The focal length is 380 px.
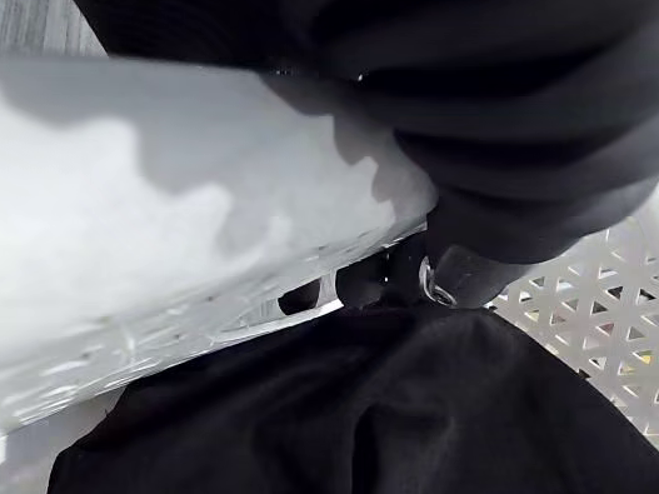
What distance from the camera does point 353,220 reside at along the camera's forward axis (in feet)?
0.208

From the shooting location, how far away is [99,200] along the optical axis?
0.039 m

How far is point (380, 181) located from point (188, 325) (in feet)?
0.158

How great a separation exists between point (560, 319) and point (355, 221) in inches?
6.33

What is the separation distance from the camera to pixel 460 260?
0.278ft

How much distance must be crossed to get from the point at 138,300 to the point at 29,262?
0.041 ft

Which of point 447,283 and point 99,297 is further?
point 447,283

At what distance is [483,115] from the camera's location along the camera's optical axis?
0.168 feet

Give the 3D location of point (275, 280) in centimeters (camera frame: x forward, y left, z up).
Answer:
(6.8, 1.0, -0.6)

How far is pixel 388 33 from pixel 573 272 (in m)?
0.165

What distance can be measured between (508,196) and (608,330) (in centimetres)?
14.8

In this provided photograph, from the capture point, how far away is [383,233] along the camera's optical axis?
0.075 meters

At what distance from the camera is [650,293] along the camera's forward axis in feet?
0.497

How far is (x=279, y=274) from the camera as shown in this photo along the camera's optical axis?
0.213 ft

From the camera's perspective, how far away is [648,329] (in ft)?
0.510

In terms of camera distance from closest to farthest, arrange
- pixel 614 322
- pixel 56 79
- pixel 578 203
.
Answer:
1. pixel 56 79
2. pixel 578 203
3. pixel 614 322

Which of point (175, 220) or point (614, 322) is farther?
point (614, 322)

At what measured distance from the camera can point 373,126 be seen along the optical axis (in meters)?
0.060

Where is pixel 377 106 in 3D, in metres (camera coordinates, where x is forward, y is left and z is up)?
(0.058, -0.007, 0.022)

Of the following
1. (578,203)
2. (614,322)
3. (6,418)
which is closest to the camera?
(578,203)

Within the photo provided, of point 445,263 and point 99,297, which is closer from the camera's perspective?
point 99,297

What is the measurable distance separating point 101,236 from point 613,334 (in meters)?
0.198

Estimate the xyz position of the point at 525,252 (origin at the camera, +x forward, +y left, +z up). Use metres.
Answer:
(0.072, -0.037, -0.001)
